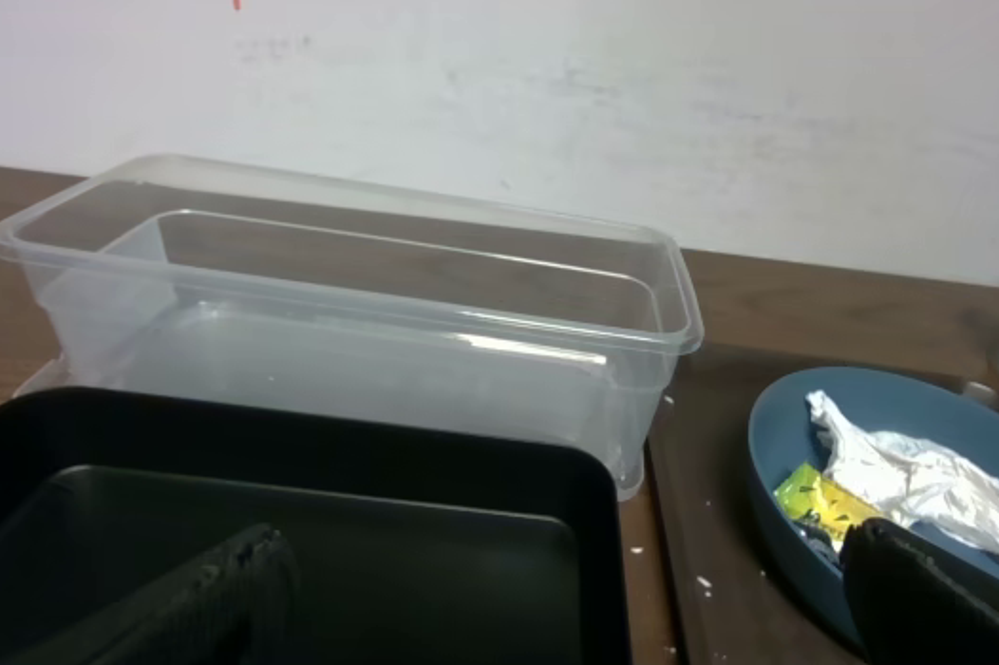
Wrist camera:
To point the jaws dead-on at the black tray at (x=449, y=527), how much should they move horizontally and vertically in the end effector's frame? Left 54 mm, down 138 mm
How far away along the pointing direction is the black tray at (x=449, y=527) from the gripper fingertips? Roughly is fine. ~153 mm
